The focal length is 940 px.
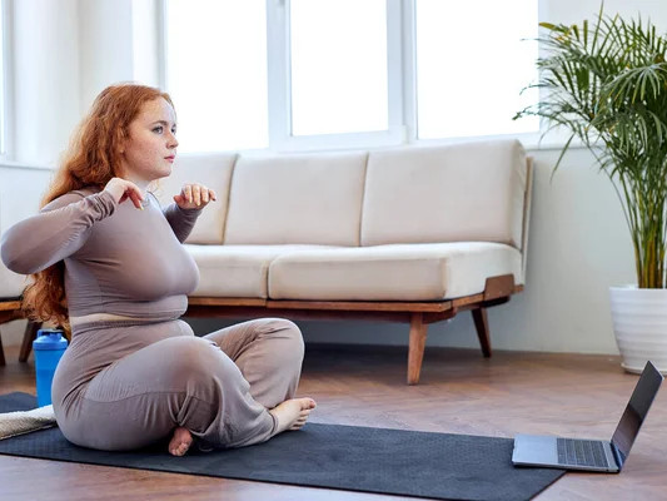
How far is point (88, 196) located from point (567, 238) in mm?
2528

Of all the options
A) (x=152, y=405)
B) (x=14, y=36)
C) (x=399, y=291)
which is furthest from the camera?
(x=14, y=36)

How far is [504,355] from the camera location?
4078 millimetres

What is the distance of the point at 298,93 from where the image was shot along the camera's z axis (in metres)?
4.82

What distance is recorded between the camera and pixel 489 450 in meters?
2.22

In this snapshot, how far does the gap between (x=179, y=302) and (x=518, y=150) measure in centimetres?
213

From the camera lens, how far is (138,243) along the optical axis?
2.20 meters

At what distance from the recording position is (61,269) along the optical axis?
2313 mm

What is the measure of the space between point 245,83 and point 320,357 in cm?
166

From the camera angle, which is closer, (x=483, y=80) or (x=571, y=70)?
(x=571, y=70)

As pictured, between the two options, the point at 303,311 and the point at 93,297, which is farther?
the point at 303,311

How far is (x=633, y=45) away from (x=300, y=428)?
6.27 ft

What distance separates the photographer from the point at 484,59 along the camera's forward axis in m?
4.39

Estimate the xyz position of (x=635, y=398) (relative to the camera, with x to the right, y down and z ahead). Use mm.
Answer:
(680, 335, 2113)

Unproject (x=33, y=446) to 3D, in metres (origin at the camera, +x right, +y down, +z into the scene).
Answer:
(-0.75, 0.49, 2.35)

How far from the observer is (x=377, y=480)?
1950mm

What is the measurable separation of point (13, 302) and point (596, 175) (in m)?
2.44

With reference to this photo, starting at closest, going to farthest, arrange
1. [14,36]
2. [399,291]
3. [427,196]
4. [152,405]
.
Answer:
[152,405]
[399,291]
[427,196]
[14,36]

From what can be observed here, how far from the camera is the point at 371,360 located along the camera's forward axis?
400 centimetres

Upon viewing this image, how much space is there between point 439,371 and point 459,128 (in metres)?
1.38

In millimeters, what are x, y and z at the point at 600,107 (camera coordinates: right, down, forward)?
(963, -517, 3382)

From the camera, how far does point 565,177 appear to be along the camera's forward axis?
4.11 meters

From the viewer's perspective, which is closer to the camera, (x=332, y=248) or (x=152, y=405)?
(x=152, y=405)
